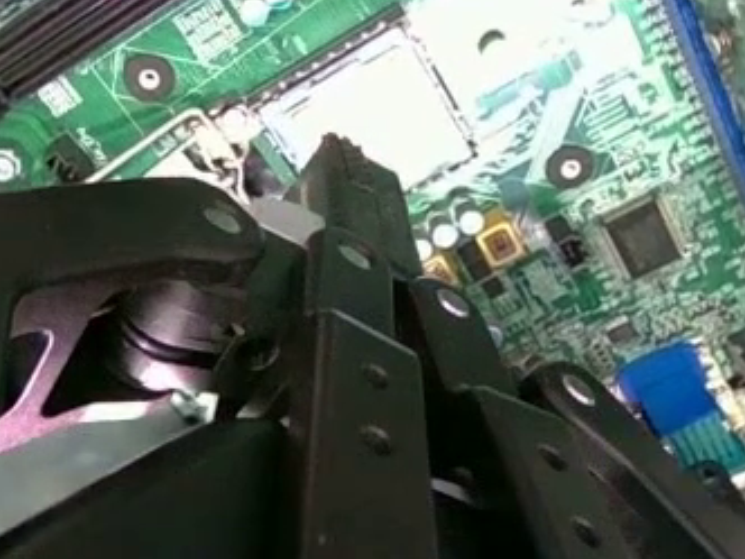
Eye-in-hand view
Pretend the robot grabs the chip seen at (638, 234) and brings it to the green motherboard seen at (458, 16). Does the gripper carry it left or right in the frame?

Left

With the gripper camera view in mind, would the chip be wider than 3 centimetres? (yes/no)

No

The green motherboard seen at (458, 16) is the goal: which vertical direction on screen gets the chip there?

Up

